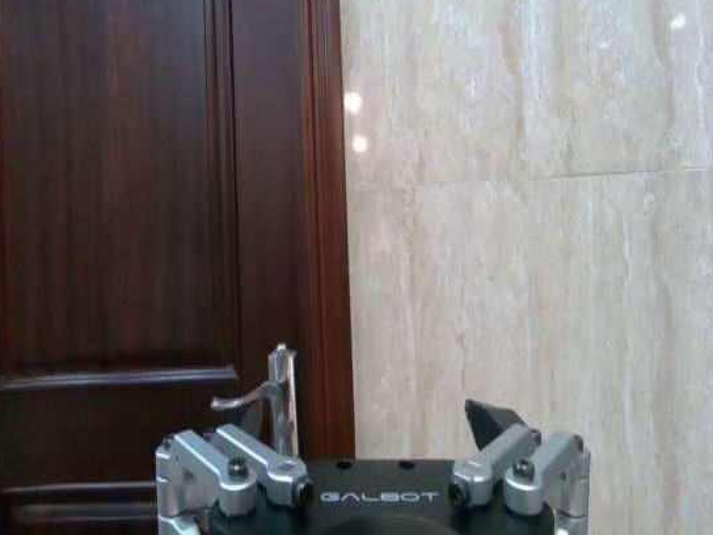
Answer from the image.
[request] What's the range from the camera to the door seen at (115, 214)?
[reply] The camera is 27.4 inches from the door seen at (115, 214).
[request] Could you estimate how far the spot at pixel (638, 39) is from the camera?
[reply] Roughly 22.1 inches.
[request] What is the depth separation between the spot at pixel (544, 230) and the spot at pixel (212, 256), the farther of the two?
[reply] The gap is 5.0 inches.
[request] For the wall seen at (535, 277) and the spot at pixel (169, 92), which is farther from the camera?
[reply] The spot at pixel (169, 92) is the farther one.
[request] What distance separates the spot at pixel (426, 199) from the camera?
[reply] It's about 22.5 inches away.
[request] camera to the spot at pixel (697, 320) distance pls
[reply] Its depth is about 21.9 inches.
